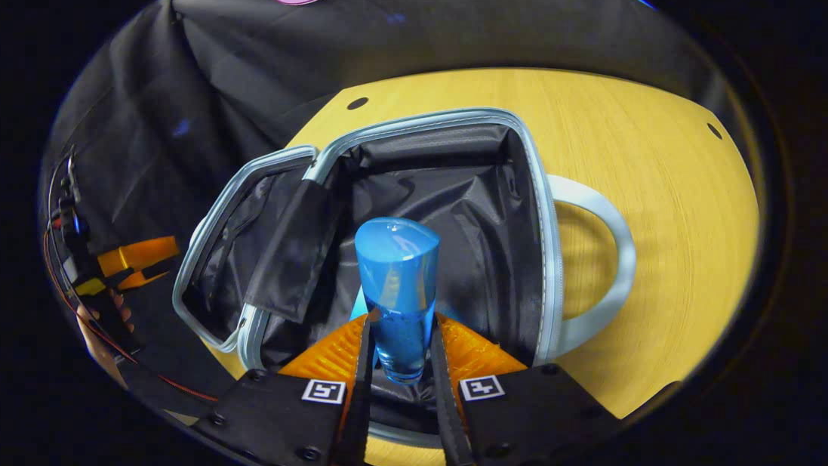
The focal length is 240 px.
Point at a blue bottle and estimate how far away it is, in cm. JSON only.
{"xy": [397, 291], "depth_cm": 9.2}
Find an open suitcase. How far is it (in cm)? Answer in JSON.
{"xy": [541, 185], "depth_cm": 15.6}
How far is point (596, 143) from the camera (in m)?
0.24
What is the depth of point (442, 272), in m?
0.21
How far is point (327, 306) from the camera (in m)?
0.23
